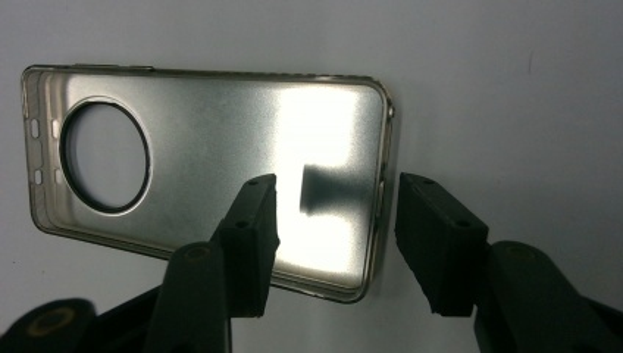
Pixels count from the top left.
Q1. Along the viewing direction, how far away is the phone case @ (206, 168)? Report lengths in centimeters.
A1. Somewhere near 14.0 cm.

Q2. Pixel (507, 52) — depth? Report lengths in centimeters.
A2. Looks like 9.7 cm.

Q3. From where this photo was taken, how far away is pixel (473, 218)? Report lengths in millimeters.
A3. It's roughly 70 mm from the lens.

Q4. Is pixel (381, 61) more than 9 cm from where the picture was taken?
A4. yes

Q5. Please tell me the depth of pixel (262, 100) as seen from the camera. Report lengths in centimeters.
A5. About 12.7 cm from the camera.

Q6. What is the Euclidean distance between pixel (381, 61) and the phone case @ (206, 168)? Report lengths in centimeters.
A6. 8.4 cm

